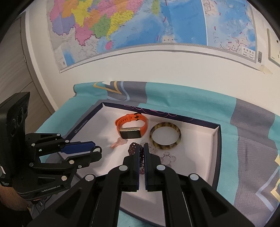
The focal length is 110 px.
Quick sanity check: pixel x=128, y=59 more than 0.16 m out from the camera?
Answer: yes
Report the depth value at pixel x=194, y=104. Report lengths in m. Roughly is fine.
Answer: Somewhere near 0.25 m.
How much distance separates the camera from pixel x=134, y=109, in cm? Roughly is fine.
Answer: 25 cm or so.
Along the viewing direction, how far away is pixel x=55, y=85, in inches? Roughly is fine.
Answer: It's roughly 27 in from the lens.
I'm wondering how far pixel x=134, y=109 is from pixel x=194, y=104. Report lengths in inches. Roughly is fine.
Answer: That's roughly 6 in.
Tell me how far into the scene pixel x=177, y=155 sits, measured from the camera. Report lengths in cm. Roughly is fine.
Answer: 17 cm.
